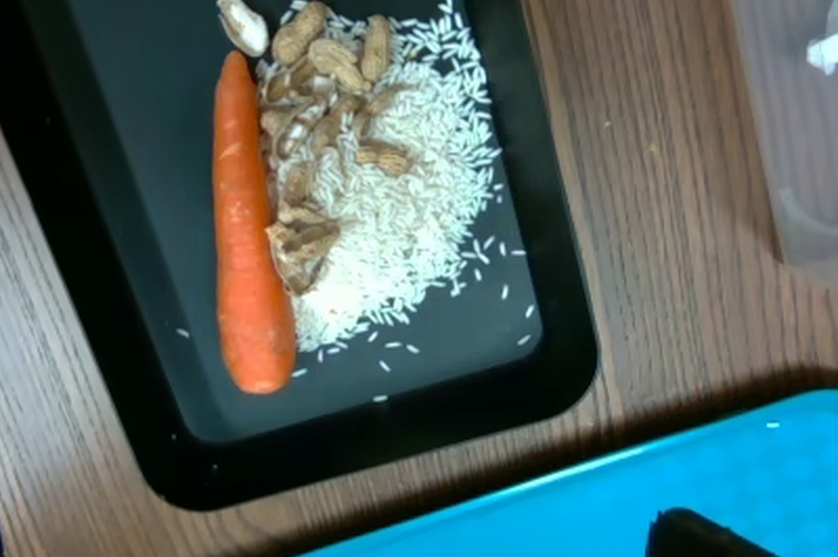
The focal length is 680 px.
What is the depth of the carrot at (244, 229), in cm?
26.7
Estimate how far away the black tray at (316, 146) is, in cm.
25.5
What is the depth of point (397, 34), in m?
0.267
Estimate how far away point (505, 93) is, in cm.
26.5
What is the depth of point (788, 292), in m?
0.295
